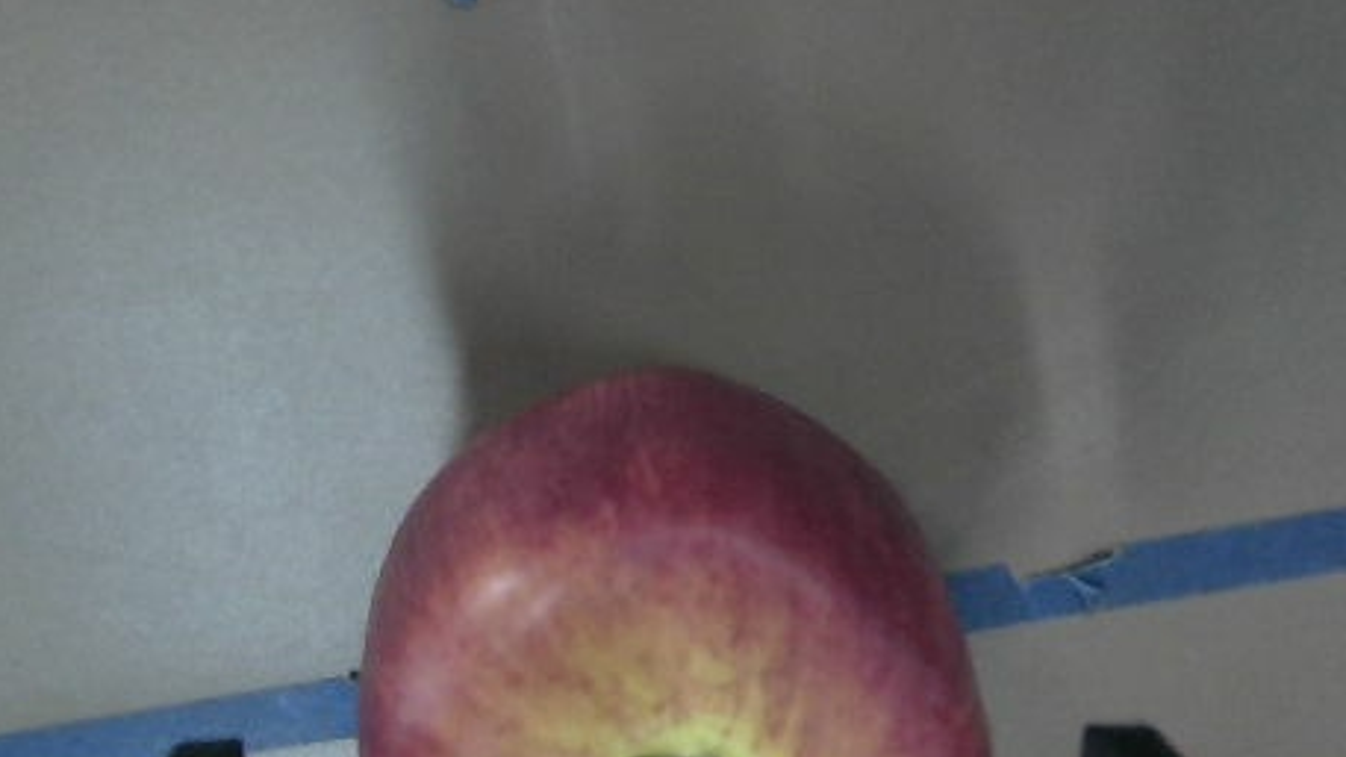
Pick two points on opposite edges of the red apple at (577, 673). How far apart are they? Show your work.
Actual size ~ 6.6 cm
Edges: (363, 673), (970, 673)
Size in the image = 970 - 363 = 607 px
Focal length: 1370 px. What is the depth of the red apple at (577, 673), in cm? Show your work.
Distance from the camera = focal length * actual size / size in the image = 1370 * 6.6 / 607 = 14.9 cm
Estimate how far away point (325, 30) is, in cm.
18.7
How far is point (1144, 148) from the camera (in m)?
0.184
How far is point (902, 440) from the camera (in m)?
0.195
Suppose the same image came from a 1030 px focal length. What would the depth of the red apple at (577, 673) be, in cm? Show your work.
Distance from the camera = focal length * actual size / size in the image = 1030 * 6.6 / 607 = 11.2 cm
